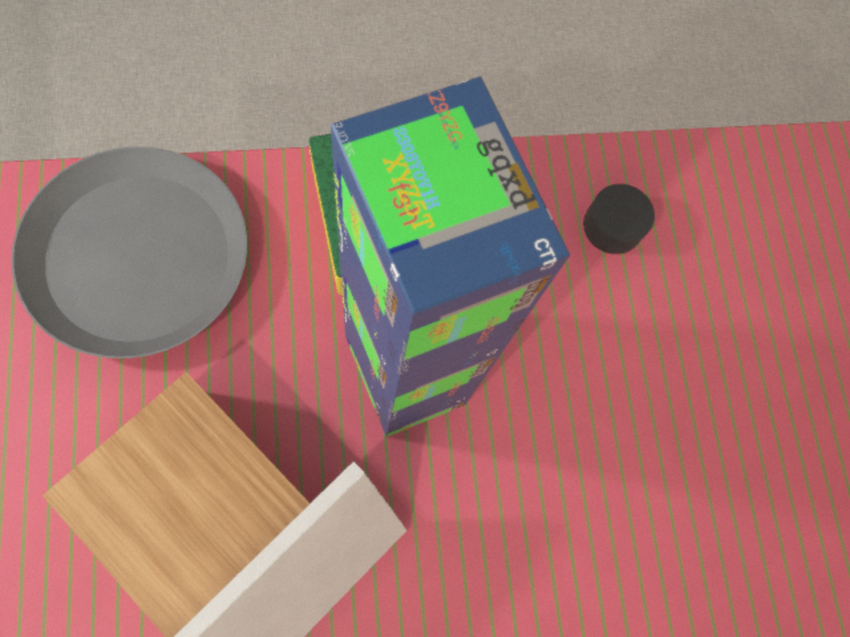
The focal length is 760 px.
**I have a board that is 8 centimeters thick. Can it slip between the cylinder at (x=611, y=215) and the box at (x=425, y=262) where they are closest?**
yes

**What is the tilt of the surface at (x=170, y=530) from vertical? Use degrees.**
90

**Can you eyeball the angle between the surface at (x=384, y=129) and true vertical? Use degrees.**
90

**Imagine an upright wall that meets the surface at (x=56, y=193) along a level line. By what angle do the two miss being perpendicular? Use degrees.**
48

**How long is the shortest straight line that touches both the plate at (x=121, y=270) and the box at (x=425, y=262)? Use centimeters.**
7

